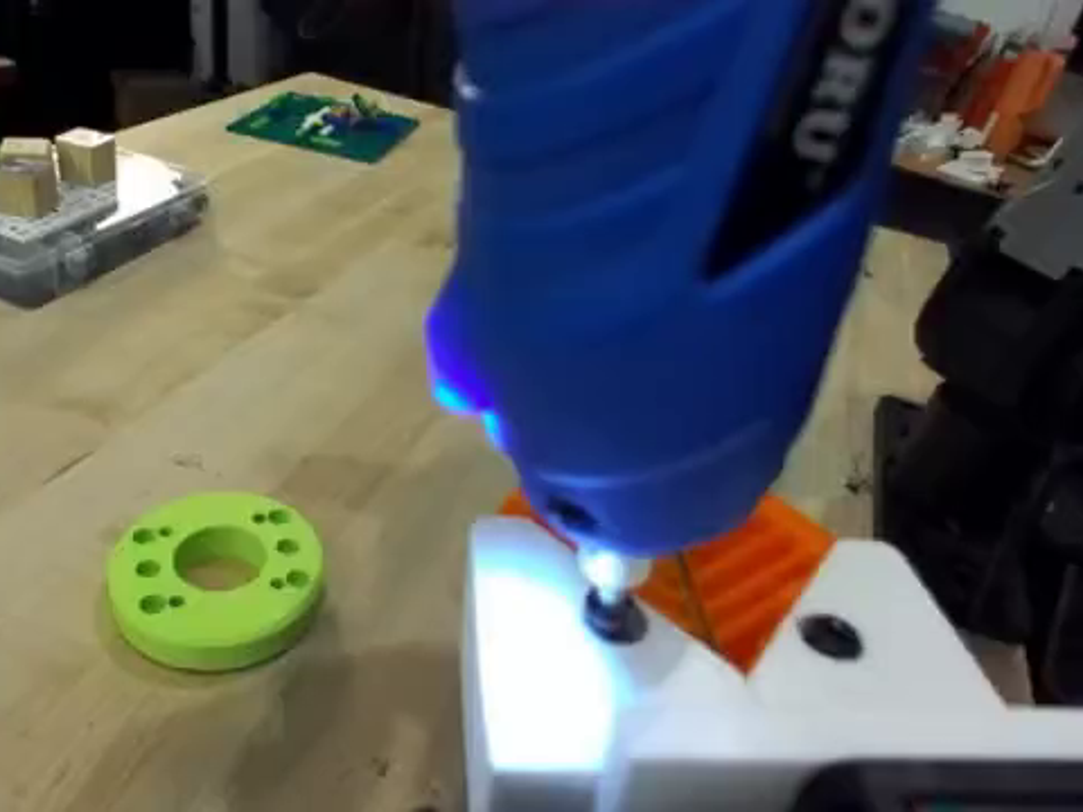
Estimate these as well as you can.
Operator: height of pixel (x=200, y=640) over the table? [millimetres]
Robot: about 19 millimeters
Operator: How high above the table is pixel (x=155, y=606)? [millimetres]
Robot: about 17 millimeters
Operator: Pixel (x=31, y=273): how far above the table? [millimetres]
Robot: about 18 millimeters
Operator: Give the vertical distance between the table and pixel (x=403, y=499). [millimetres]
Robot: about 0 millimeters
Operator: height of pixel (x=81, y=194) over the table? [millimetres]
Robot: about 36 millimeters
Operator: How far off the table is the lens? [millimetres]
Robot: about 286 millimeters
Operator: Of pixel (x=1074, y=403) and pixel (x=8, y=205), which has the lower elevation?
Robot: pixel (x=8, y=205)
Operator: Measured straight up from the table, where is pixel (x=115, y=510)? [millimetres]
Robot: about 0 millimeters
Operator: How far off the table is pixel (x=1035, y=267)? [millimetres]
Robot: about 163 millimeters
